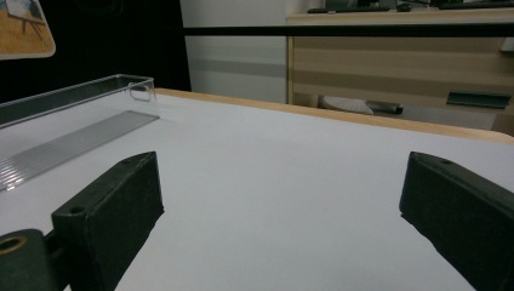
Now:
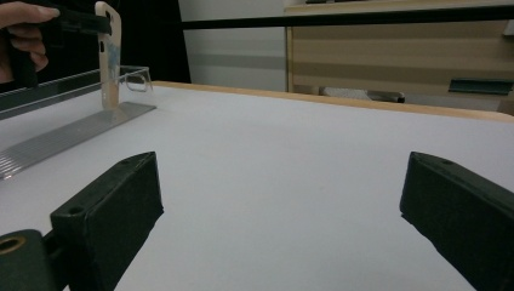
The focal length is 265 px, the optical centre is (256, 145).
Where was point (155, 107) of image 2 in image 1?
[158, 117]
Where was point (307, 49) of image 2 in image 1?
[307, 57]
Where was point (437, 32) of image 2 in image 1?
[436, 45]
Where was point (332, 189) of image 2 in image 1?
[336, 210]
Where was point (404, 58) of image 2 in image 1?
[403, 70]
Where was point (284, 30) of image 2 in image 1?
[285, 39]
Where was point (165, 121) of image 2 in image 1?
[168, 133]
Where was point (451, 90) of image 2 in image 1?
[449, 102]
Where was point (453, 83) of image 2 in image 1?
[452, 95]
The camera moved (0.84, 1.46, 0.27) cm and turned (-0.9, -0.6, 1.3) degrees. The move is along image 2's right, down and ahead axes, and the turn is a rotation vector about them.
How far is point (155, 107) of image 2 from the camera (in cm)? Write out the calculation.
In image 1: (158, 117)
Lens distortion: small
With the camera's turn undone = (158, 117) rotated by (0.9, 0.6, -1.3) degrees = (160, 115)
Parallax in y = 115 - 107 = 8 px, too small to triangulate
Estimated depth ≈ 48.5 cm
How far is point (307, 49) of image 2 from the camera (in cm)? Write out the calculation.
In image 1: (307, 57)
Lens distortion: small
With the camera's turn undone = (307, 57) rotated by (0.9, 0.6, -1.3) degrees = (308, 51)
Parallax in y = 51 - 49 = 2 px, too small to triangulate
Estimated depth ≈ 146.5 cm
